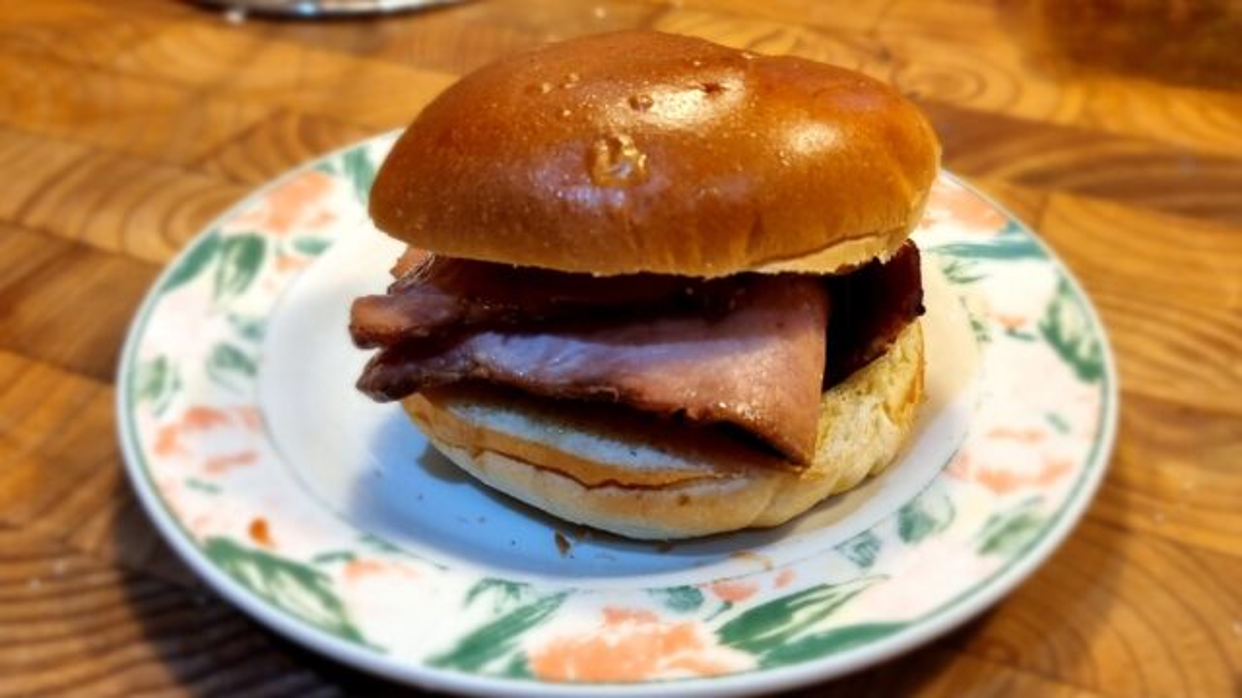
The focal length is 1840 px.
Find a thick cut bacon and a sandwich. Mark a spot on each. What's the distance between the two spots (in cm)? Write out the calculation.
Thick cut bacon: at (654, 363), depth ≈ 34.4 cm
Sandwich: at (658, 282), depth ≈ 35.4 cm
Difference across the image ≈ 1.6 cm
Depth difference = 35.4 − 34.4 = 1.0 cm
Straight-line distance = √(difference across the image² + depth difference²) = √(1.6² + 1.0²) = 1.9 cm
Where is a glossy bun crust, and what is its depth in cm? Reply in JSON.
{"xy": [658, 163], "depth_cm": 33.7}
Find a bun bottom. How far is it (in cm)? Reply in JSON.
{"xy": [670, 458], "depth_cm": 34.6}
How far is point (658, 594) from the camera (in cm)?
33.7
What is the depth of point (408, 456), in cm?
38.8
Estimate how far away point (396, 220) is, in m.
0.35
